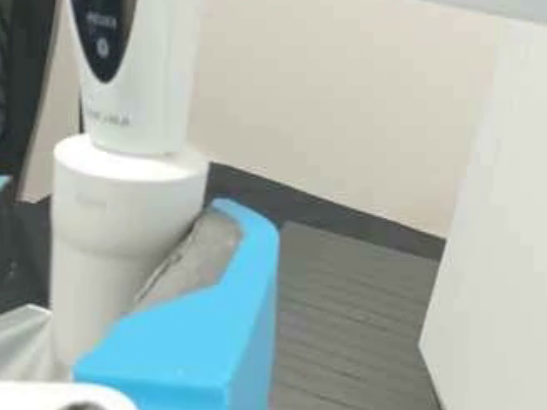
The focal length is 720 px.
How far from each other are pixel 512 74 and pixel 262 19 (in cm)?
71.2

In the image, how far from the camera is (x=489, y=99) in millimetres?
465

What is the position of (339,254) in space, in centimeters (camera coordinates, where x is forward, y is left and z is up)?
(74.5, -6.8, -5.0)

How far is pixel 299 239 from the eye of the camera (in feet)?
2.501

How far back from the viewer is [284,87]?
3.678ft

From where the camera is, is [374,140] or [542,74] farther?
[374,140]

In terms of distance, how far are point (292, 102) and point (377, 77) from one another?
0.147 meters

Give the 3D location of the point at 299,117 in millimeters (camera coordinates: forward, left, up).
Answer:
(1133, -41, 138)

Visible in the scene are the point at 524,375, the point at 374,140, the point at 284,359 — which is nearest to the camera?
the point at 524,375

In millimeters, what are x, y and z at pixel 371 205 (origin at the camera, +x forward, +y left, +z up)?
(1159, -157, -1)

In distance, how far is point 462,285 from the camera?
1.582 feet

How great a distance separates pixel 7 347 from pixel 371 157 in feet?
2.697

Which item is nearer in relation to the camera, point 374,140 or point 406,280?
point 406,280

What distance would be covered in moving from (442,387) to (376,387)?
0.081m

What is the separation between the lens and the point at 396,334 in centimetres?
63.6

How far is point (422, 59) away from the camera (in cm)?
101.3

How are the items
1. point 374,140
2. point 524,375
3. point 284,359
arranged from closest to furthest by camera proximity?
point 524,375 < point 284,359 < point 374,140

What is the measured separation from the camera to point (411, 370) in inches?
23.46

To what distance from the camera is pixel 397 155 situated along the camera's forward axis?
109.8 centimetres

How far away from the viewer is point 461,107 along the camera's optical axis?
1.021 meters

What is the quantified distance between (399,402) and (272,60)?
2.208 feet
